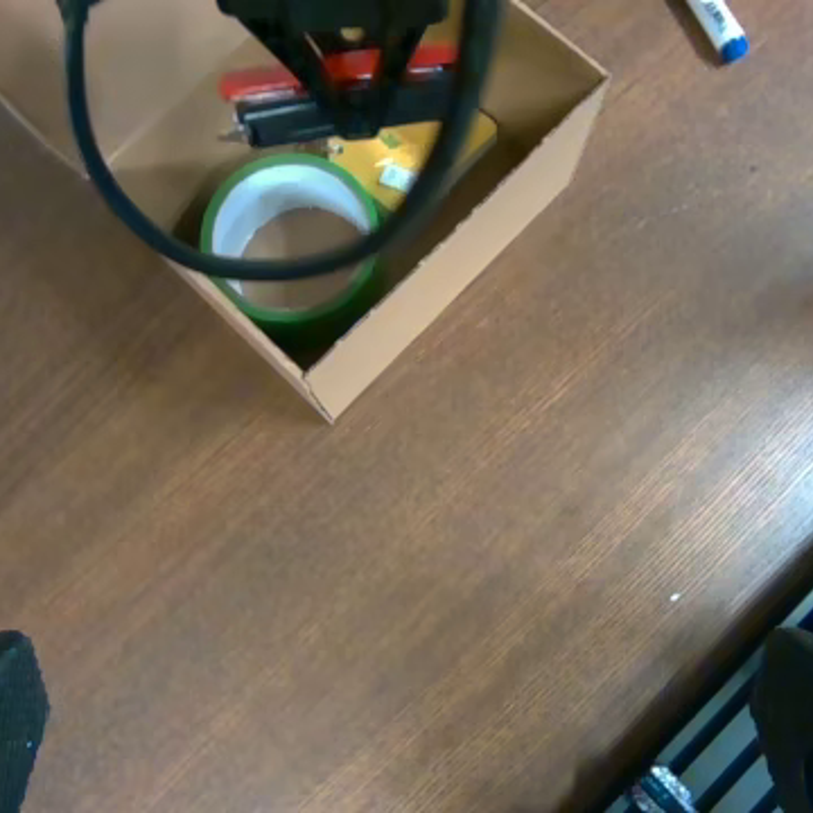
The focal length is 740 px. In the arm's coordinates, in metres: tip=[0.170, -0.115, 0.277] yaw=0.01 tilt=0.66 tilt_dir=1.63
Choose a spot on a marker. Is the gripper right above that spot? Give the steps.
Marker: pixel (730, 55)
Spot straight below the gripper: (426, 584)
Offset right in the picture: about 0.174 m
Offset up in the picture: about 0.300 m
Picture right, in the arm's axes = (cos(yaw), sin(yaw)) = (cos(0.01), sin(0.01)) = (1.000, 0.010)
Picture up, in the arm's axes = (-sin(yaw), cos(yaw)) = (-0.010, 1.000)
Move = offset right * picture right + offset up * picture up = 0.174 * (1.000, 0.010) + 0.300 * (-0.010, 1.000) = (0.171, 0.302) m
New position = tip + move = (0.170, -0.115) + (0.171, 0.302) = (0.341, 0.187) m
Length of the move = sqrt(0.171^2 + 0.302^2) = 0.347 m
Lined up (within 0.02 m)? 0.347 >= 0.02, so no
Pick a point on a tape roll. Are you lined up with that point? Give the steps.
Tape roll: pixel (283, 184)
Spot straight below the gripper: (426, 584)
Offset right in the picture: about -0.076 m
Offset up in the picture: about 0.204 m
Picture right, in the arm's axes = (cos(yaw), sin(yaw)) = (cos(0.01), sin(0.01)) = (1.000, 0.010)
Picture up, in the arm's axes = (-sin(yaw), cos(yaw)) = (-0.010, 1.000)
Move = offset right * picture right + offset up * picture up = -0.076 * (1.000, 0.010) + 0.204 * (-0.010, 1.000) = (-0.078, 0.203) m
New position = tip + move = (0.170, -0.115) + (-0.078, 0.203) = (0.092, 0.088) m
Length of the move = sqrt((-0.078)^2 + 0.203^2) = 0.217 m
Lined up (within 0.02 m)? 0.217 >= 0.02, so no
